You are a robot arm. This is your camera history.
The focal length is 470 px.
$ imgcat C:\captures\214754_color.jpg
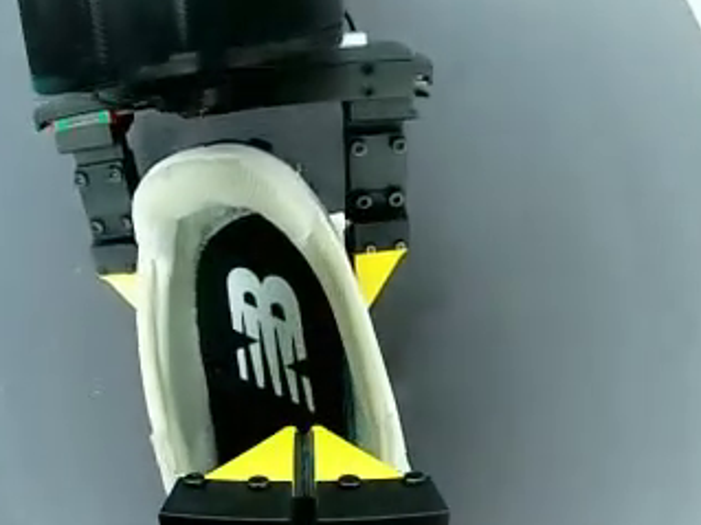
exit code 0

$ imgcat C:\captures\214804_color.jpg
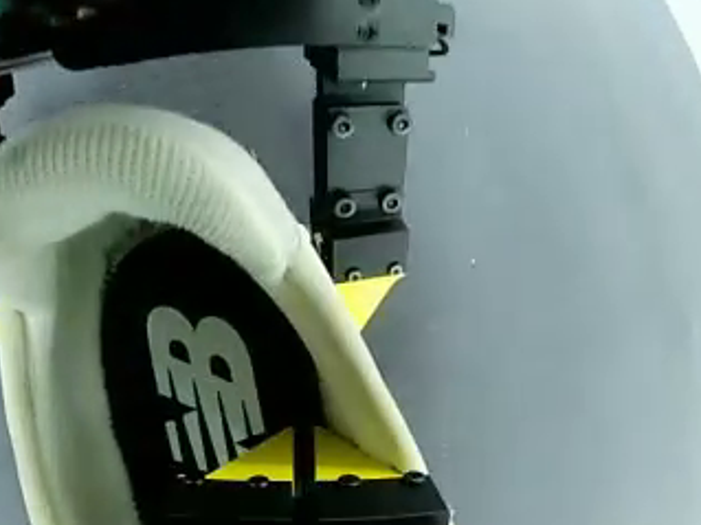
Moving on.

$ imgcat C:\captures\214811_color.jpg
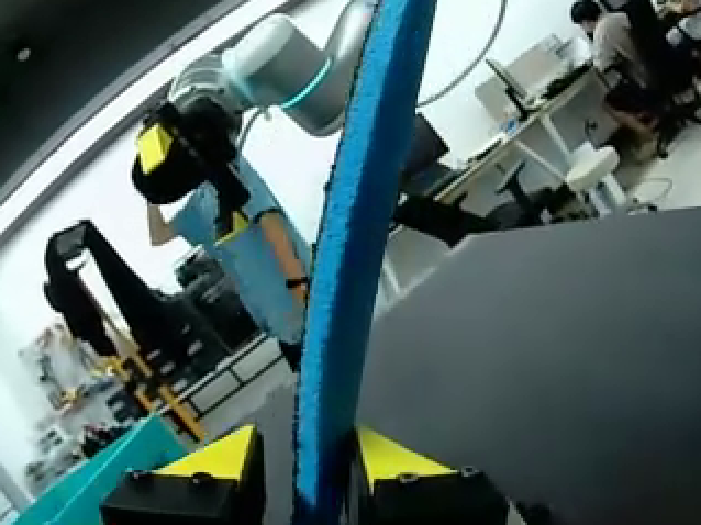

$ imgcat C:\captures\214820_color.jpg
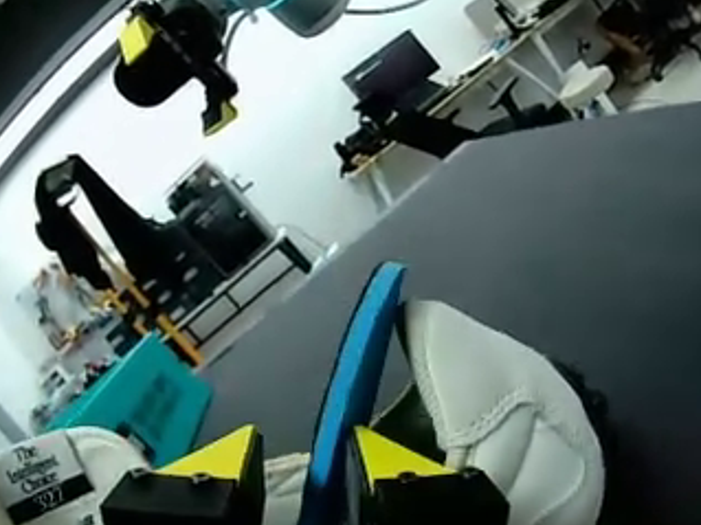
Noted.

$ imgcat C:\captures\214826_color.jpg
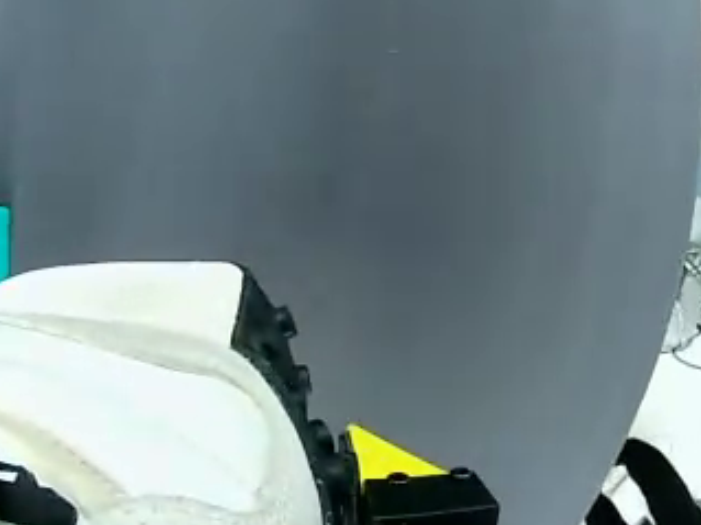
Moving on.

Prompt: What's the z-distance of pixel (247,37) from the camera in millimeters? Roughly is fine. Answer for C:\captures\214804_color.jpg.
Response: around 76 mm

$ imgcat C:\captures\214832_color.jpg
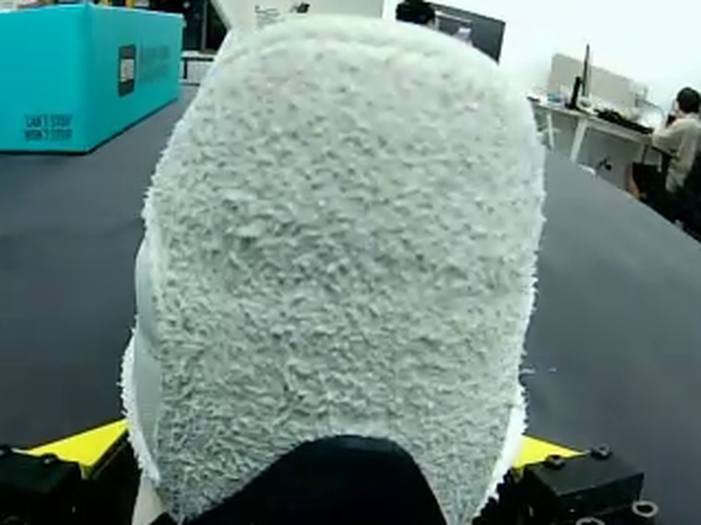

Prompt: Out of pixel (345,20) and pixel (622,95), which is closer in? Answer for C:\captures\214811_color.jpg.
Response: pixel (345,20)

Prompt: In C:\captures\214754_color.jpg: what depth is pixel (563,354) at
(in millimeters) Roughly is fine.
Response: around 235 mm

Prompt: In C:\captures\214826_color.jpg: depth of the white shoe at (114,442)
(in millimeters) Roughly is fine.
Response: around 61 mm

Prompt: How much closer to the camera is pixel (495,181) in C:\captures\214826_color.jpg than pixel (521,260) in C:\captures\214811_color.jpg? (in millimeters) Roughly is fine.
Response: 259 mm

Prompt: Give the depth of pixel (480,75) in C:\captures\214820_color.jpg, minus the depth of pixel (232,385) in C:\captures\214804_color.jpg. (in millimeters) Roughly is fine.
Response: 2465 mm

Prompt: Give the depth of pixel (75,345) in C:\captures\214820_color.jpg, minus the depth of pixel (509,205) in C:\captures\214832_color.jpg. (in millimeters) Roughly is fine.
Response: 2953 mm

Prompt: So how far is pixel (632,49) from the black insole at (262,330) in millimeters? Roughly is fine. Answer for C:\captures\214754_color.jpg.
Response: around 319 mm

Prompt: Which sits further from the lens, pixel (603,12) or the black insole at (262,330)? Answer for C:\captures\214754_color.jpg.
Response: pixel (603,12)

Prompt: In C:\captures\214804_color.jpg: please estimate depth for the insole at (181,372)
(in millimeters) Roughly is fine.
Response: around 114 mm

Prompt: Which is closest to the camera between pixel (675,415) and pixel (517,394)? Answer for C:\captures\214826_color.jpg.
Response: pixel (517,394)

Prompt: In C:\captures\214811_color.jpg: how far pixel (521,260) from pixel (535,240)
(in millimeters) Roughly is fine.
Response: around 53 mm

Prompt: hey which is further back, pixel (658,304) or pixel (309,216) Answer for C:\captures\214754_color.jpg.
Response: pixel (658,304)

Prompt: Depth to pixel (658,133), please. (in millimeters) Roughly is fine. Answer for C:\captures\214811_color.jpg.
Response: around 2693 mm

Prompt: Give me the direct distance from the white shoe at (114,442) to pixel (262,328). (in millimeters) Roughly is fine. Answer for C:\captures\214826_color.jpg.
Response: around 58 mm

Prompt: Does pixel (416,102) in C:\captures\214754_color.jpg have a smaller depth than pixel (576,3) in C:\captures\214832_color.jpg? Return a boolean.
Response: true

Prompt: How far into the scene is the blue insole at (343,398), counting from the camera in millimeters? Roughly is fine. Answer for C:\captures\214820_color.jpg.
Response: around 115 mm

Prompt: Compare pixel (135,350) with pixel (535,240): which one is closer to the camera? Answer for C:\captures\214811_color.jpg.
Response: pixel (535,240)

